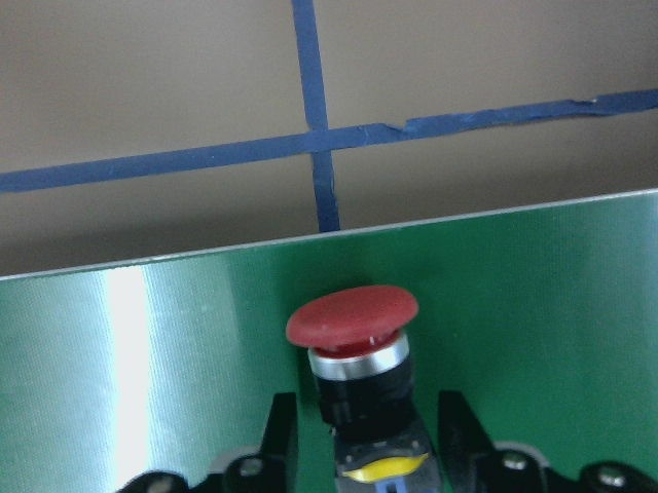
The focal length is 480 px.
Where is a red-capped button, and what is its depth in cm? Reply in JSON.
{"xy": [364, 313], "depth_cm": 14.2}
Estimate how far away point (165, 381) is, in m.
0.16
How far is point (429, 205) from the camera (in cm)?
22.7
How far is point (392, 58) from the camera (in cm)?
22.1
